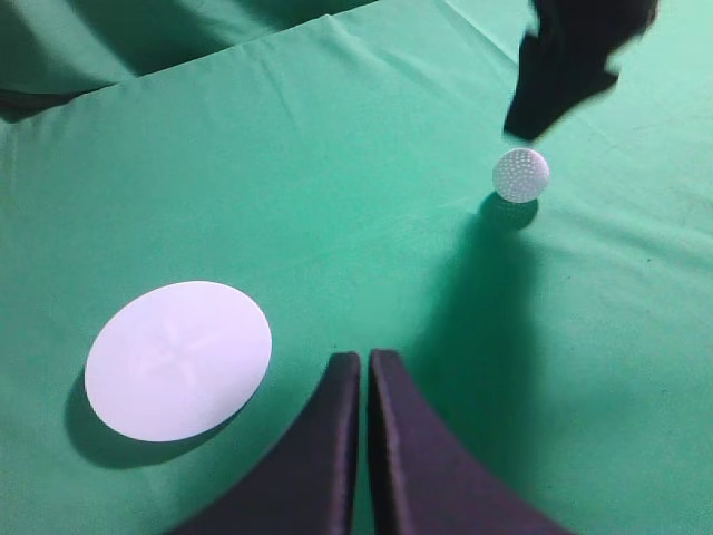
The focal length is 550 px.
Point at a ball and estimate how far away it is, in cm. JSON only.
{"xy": [520, 173], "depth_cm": 39.0}
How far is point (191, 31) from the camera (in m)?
0.649
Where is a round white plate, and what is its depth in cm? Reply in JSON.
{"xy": [179, 359], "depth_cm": 36.0}
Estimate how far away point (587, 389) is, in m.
0.313
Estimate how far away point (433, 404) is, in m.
0.321
